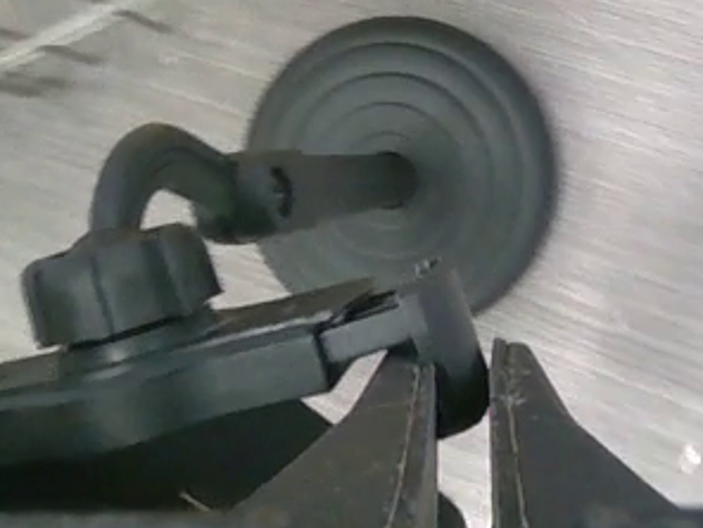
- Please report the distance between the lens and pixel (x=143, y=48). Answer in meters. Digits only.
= 0.385
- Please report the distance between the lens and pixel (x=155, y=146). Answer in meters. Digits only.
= 0.170
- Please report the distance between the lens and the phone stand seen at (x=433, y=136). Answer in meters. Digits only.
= 0.325
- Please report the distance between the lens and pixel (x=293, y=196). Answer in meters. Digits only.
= 0.228
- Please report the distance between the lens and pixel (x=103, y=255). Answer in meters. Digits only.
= 0.144
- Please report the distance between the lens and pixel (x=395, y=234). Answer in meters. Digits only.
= 0.333
